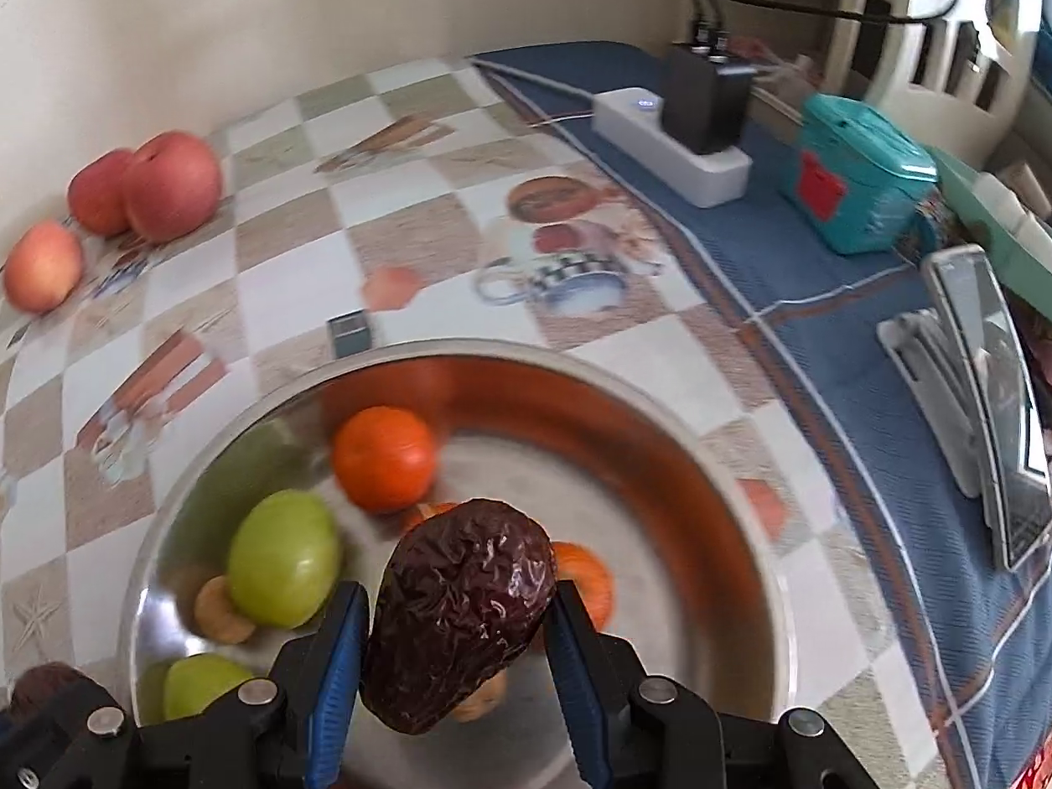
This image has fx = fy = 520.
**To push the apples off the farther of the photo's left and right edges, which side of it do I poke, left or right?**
Left

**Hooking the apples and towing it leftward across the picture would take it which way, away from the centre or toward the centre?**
Away from the centre

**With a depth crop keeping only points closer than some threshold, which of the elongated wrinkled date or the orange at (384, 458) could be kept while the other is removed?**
The elongated wrinkled date

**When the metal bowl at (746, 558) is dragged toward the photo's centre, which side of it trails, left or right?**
Right

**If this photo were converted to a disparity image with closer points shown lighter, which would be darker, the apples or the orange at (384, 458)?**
The apples

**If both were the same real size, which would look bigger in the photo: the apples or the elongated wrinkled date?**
The elongated wrinkled date

